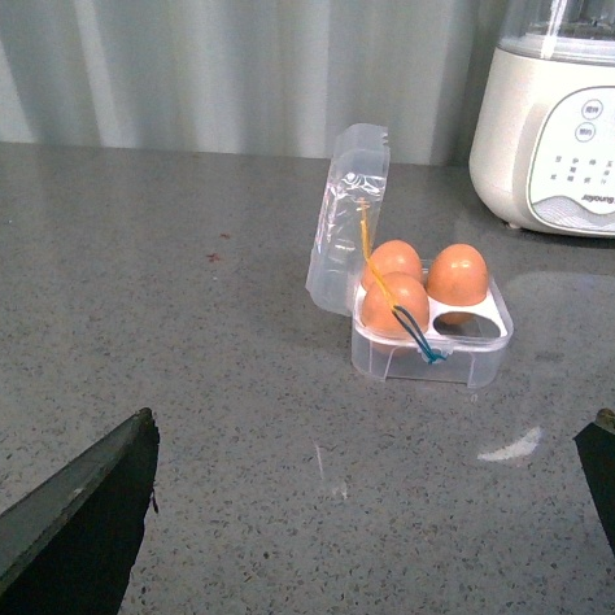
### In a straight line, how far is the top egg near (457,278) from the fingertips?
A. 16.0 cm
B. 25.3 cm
B.

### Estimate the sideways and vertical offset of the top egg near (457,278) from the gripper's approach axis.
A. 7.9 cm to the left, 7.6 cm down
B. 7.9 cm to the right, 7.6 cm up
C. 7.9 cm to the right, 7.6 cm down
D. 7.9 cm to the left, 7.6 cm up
C.

